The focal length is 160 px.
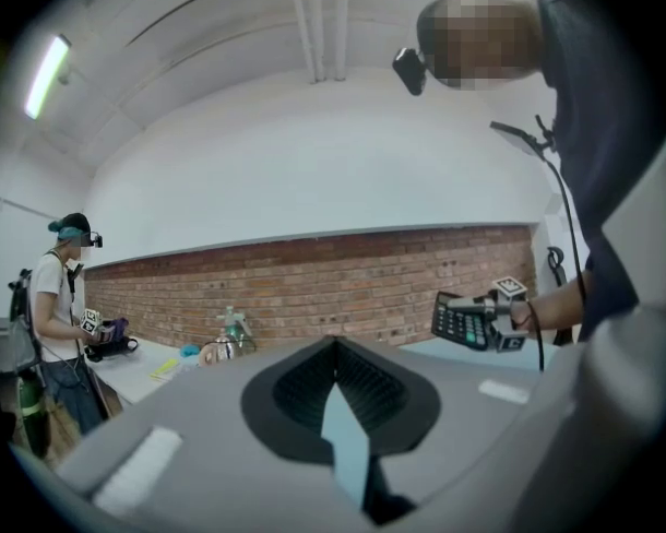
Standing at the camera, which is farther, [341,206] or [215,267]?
[215,267]

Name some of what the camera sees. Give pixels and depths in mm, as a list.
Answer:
- calculator (462, 320): 317 mm

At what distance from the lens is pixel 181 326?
33.95 inches

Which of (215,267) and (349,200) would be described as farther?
(215,267)

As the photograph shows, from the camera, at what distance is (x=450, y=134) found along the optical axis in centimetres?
83.0

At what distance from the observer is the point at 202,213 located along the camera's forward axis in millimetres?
781

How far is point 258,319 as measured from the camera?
0.872 meters

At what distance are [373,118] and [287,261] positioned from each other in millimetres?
1074

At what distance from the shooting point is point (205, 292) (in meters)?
0.883

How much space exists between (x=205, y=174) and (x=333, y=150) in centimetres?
81.3

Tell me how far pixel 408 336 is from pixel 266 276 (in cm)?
86.9

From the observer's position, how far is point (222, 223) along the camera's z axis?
77.8 cm

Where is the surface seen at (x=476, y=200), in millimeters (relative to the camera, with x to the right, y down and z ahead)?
(894, -397, 794)

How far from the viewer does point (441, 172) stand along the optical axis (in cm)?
80.4

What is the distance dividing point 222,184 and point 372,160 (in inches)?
34.66

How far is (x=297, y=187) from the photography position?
79.1cm

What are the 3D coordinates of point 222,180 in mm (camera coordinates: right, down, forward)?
(-654, -500, 793)
